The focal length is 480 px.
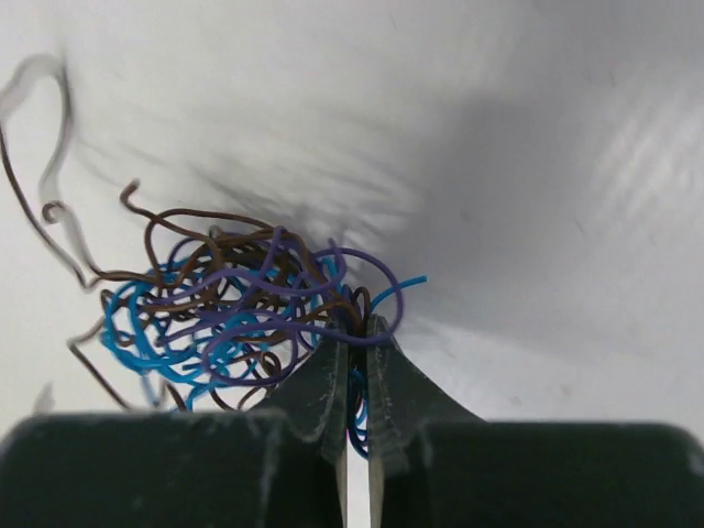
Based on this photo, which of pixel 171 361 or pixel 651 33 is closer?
pixel 651 33

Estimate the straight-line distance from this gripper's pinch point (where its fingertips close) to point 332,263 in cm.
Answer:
2.0

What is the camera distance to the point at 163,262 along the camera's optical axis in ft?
0.590

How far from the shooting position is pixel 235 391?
196mm

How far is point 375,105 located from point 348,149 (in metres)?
0.015

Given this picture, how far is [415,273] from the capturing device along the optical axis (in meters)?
0.147

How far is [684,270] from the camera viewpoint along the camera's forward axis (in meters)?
0.122

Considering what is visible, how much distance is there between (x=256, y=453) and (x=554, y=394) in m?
0.142

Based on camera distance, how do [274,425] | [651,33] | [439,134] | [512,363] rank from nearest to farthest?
1. [274,425]
2. [651,33]
3. [439,134]
4. [512,363]

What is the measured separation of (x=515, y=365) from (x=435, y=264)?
0.140ft

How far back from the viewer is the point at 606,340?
137 millimetres

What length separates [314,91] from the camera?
132mm

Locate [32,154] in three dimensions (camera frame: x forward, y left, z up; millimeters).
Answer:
(174, 117, 40)

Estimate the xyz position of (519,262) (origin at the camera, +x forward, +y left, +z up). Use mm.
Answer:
(135, -48, 1)

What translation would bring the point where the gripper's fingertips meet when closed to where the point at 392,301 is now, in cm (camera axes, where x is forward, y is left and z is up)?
(0.5, -1.2, 0.6)

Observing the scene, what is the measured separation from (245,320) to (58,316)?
0.381 ft

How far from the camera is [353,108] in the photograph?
0.428ft

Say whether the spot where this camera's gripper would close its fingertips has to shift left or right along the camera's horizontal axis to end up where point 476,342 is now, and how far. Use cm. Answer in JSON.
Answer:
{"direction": "right", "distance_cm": 3.9}

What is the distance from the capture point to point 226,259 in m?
0.156

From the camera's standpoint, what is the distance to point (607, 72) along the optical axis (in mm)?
109

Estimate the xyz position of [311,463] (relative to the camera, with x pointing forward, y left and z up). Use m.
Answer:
(0.043, 0.004, -0.018)

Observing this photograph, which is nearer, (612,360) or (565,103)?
(565,103)

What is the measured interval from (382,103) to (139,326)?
0.352 feet

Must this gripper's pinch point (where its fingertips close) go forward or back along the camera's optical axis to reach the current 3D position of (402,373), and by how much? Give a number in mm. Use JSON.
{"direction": "back", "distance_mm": 55}

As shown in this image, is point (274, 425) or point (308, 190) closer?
point (274, 425)

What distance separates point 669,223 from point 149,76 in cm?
15.3

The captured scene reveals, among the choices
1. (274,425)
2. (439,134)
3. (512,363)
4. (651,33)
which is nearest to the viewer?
(274,425)
